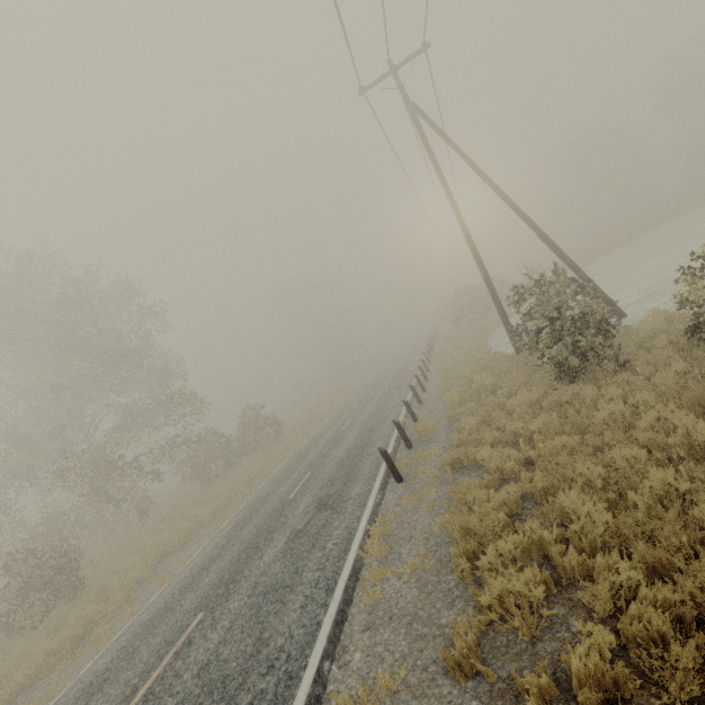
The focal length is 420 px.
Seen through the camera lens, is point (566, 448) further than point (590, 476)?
Yes

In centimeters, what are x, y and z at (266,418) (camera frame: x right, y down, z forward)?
(-641, 511, 3138)

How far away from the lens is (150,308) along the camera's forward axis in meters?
27.1

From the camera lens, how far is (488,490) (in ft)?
24.6

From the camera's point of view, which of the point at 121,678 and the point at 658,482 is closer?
the point at 658,482

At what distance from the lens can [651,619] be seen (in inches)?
144

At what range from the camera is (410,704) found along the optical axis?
170 inches

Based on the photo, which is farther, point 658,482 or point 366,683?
point 658,482

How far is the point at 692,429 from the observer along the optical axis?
590 cm

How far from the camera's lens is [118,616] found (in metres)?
12.4

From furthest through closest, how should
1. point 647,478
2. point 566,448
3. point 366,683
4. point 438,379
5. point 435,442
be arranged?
1. point 438,379
2. point 435,442
3. point 566,448
4. point 647,478
5. point 366,683

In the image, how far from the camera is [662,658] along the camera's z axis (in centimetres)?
362

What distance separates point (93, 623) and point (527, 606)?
47.5 ft

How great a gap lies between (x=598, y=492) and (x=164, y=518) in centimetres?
2343

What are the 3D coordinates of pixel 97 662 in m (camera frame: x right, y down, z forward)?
(-5.87, 7.18, 9.39)

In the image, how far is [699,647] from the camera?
128 inches

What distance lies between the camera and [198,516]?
19679mm

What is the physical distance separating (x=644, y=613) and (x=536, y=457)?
4.41 metres

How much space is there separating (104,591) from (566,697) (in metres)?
16.4

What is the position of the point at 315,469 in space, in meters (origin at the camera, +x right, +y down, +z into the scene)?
(-1.40, 4.52, 15.73)

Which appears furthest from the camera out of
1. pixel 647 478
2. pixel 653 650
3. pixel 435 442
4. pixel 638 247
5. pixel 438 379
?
pixel 638 247
